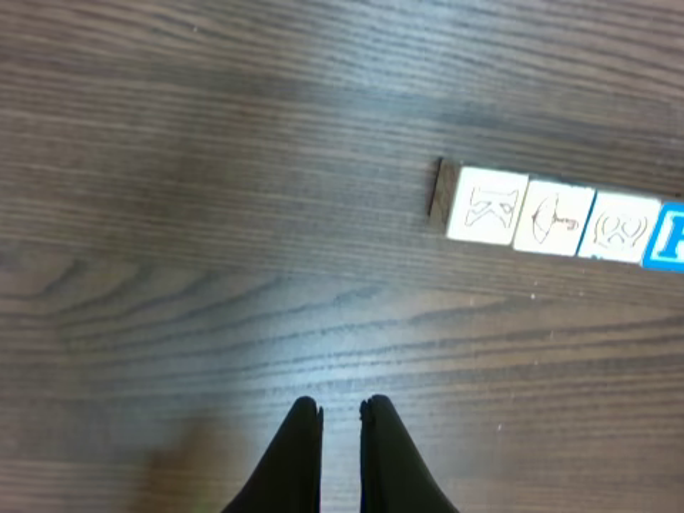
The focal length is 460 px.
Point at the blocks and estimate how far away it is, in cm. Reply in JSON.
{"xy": [613, 235], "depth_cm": 19.8}
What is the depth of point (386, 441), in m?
0.072
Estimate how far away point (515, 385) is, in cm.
25.7
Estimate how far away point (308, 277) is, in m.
0.226
